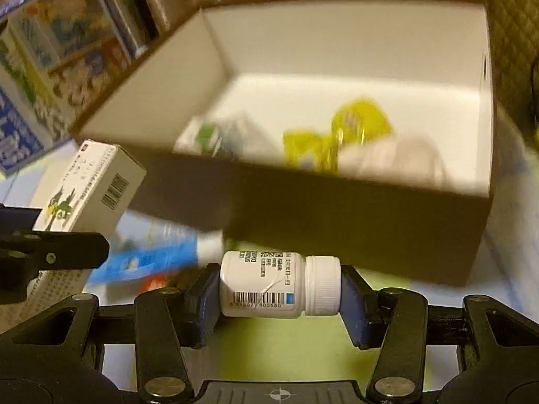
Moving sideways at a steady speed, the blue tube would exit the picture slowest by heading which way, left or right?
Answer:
Right
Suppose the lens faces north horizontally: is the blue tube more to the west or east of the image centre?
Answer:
West
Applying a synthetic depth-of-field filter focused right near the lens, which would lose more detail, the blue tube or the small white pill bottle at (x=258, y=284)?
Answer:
The blue tube
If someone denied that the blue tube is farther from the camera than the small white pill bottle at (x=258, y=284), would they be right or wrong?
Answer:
Wrong
